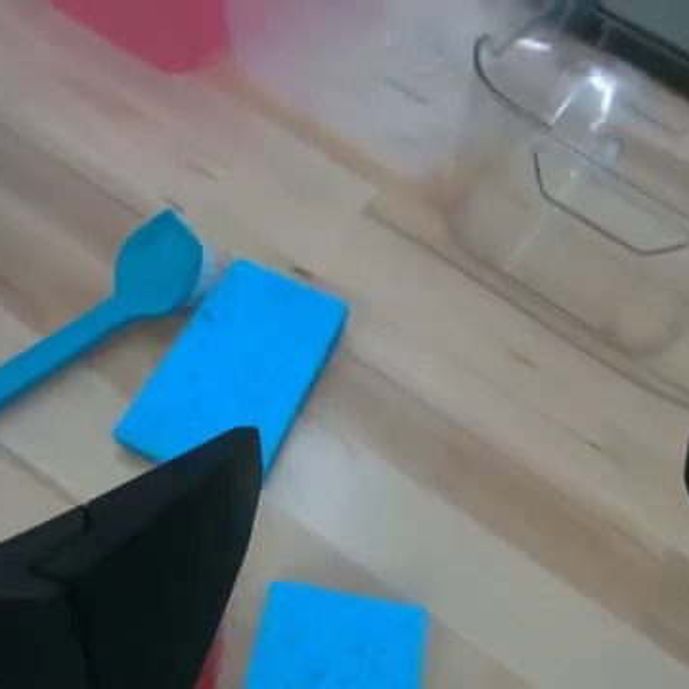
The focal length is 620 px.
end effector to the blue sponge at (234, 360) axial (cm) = 18.5
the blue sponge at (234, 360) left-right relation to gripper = left
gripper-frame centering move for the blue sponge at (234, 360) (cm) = 10.0 to the left; 5.7 down
